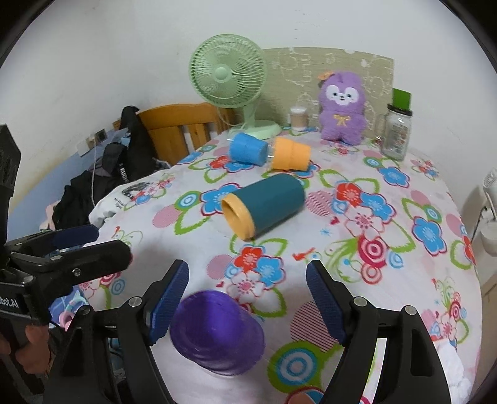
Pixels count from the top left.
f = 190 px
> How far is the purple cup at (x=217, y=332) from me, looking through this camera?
9.8 cm
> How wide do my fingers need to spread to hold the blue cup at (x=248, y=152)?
8.5 cm
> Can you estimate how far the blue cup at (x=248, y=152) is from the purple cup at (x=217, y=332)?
35.2 cm
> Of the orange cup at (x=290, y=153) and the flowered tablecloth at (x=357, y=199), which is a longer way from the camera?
The orange cup
